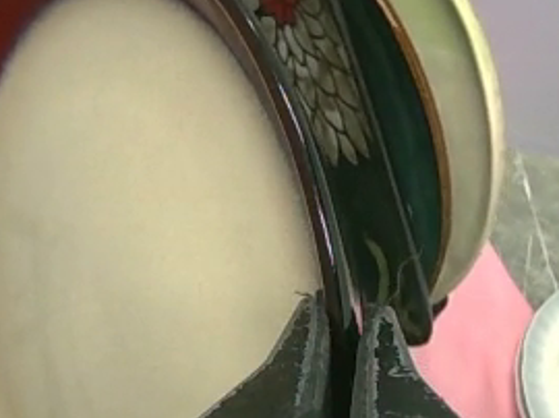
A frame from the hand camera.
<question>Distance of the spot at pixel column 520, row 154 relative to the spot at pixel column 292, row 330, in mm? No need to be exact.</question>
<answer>about 722 mm</answer>
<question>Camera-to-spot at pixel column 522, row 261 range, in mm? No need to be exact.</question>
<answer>about 726 mm</answer>
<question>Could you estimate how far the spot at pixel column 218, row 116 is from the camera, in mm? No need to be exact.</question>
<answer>about 188 mm</answer>
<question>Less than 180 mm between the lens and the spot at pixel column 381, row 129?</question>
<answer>nope</answer>
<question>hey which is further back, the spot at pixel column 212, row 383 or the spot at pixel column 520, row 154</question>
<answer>the spot at pixel column 520, row 154</answer>
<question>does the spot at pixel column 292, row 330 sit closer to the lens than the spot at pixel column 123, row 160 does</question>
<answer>yep</answer>
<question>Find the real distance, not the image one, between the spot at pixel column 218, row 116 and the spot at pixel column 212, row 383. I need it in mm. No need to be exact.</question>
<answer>about 62 mm</answer>
